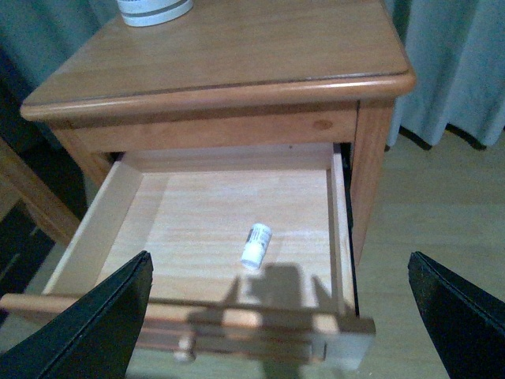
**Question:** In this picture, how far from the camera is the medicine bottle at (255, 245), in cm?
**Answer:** Estimated at 42.9 cm.

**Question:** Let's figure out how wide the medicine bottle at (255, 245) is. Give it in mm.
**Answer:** My estimate is 30 mm.

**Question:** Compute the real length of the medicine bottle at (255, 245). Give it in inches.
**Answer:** I make the medicine bottle at (255, 245) about 2.5 in.

